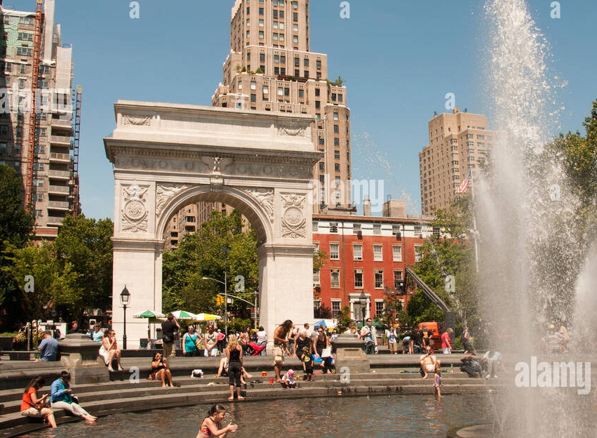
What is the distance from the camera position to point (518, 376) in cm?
1122

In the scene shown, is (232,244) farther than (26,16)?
No

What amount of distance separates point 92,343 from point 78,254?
1667 inches

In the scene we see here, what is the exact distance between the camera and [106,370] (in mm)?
18852

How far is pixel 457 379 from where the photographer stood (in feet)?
67.3

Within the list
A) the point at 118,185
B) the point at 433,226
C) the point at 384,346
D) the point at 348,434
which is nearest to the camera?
the point at 348,434

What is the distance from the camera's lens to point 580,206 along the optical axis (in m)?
34.4

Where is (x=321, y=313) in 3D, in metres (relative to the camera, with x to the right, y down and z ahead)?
(2.36, 9.53, 65.52)

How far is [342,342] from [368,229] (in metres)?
49.6

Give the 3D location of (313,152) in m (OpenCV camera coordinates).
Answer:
(0.83, -3.65, 35.95)

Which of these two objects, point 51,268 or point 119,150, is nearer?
point 119,150

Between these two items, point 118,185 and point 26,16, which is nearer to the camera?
point 118,185

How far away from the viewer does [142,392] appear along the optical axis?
57.4 ft

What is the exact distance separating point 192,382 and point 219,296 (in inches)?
1473

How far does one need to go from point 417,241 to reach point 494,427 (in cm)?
6227

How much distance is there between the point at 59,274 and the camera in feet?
176

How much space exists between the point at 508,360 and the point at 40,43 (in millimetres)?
82414

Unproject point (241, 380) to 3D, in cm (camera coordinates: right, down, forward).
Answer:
(-152, 435, 1767)

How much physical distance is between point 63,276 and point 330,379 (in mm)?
37317

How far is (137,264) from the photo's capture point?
33694 mm

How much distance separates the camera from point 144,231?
112 feet

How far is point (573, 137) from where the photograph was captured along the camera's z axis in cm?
3826

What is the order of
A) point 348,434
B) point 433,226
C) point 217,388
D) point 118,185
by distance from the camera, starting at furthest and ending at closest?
point 433,226 > point 118,185 > point 217,388 > point 348,434
